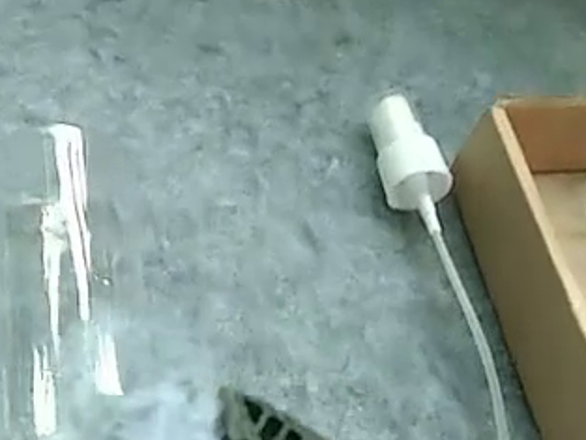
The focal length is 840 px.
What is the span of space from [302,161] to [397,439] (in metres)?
0.10

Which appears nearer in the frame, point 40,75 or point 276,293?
point 276,293

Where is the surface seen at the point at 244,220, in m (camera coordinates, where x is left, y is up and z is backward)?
(0.016, 0.000, -0.283)

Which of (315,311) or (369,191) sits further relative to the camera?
(369,191)

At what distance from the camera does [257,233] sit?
282mm

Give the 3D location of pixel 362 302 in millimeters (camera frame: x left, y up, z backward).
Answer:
(-23, -27, -277)

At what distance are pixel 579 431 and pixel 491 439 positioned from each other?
28mm

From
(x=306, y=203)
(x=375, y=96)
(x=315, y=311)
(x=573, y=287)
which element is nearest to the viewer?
(x=573, y=287)

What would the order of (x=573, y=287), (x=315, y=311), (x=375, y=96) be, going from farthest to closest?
1. (x=375, y=96)
2. (x=315, y=311)
3. (x=573, y=287)

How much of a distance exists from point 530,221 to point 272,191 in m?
0.09

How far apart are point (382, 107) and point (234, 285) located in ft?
0.29

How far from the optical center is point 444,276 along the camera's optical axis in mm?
291

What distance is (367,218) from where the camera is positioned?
29.6 cm

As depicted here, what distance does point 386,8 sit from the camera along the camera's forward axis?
1.166 feet

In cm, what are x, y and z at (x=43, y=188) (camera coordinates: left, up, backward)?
(8.1, 1.0, -27.1)

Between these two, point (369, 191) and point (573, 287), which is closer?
point (573, 287)

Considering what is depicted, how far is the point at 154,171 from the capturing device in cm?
28.5

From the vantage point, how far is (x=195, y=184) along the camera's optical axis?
286mm

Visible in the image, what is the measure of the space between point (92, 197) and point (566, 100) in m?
0.16

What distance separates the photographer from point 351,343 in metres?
0.27

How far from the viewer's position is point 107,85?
29.9cm

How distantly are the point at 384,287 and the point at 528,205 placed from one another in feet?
0.18

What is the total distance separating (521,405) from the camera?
0.890 ft
